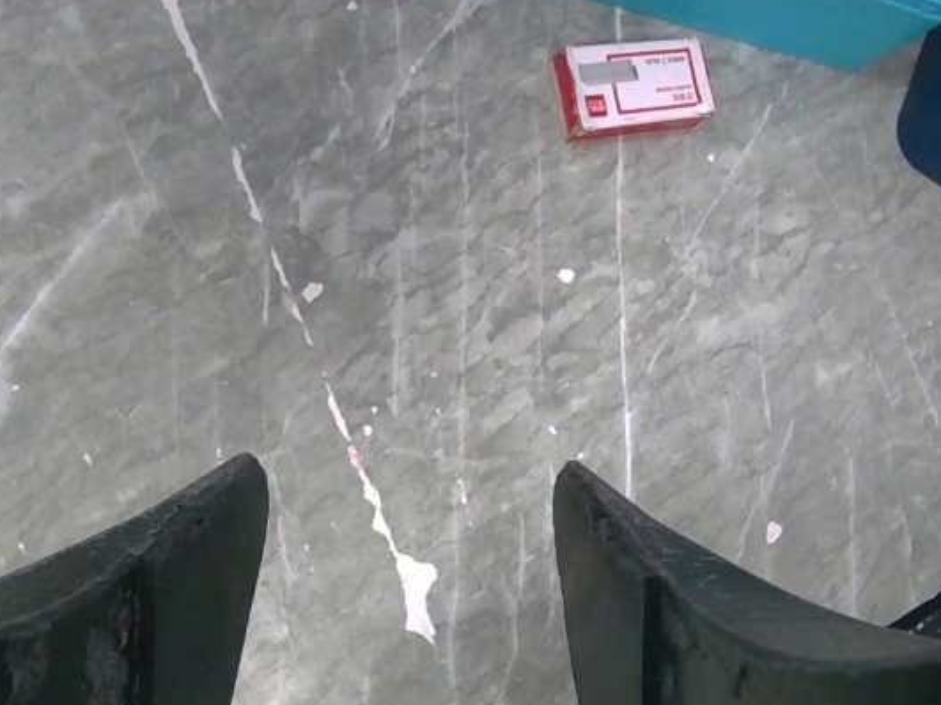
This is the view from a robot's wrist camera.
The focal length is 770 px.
The red-and-white box at (637, 85) has a width of 0.039 m.
The range from the camera to the red-and-white box at (637, 85) is 0.336 m.
